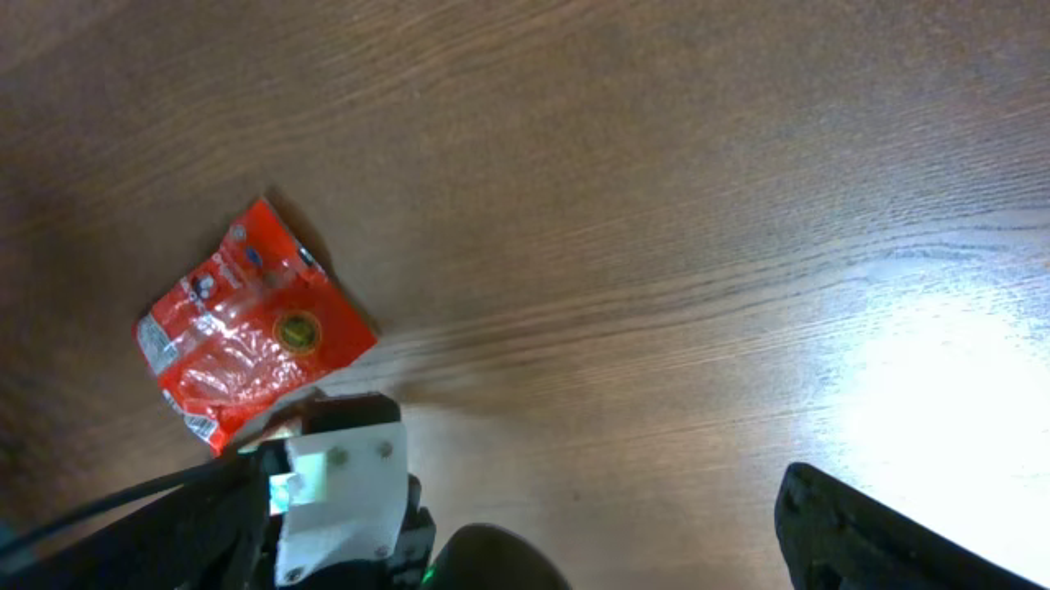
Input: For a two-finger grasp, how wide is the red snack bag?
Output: 3.9 inches
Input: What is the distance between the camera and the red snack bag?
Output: 13.5 inches
